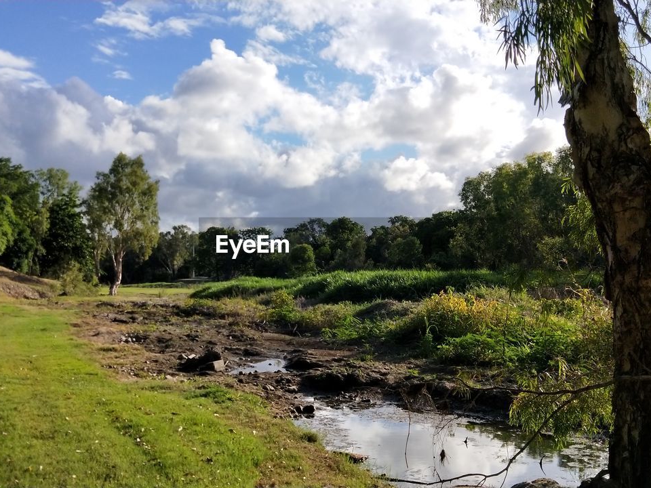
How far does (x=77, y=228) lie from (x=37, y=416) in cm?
3814

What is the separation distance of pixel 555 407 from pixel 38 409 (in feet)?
19.0

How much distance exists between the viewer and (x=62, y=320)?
19031 mm

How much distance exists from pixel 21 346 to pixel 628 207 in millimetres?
12236

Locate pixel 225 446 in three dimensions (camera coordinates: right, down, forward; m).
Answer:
(-1.07, 2.17, 6.47)

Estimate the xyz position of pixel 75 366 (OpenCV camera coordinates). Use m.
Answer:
(-4.33, 2.12, 10.54)

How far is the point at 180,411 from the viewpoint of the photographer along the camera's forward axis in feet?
25.0

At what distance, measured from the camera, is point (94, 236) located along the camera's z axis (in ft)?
135

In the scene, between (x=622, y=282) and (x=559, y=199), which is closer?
(x=622, y=282)

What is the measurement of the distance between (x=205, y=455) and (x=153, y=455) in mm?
509

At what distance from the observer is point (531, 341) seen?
12.2 m

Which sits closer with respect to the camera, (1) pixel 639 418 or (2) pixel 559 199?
(1) pixel 639 418

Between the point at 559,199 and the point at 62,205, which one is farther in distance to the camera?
the point at 62,205

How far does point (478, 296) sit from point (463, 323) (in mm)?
4619

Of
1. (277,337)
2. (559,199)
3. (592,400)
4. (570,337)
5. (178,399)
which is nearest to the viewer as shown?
(592,400)

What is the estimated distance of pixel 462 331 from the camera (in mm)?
14115

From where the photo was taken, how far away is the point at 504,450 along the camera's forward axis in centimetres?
761

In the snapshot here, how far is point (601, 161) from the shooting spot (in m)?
4.22

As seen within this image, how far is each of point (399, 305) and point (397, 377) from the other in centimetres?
796

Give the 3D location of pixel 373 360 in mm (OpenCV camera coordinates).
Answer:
(1065, 2568, 13299)

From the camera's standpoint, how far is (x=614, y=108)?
4.22 m

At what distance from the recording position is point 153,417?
282 inches

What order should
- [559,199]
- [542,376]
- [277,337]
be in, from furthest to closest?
[559,199] → [277,337] → [542,376]
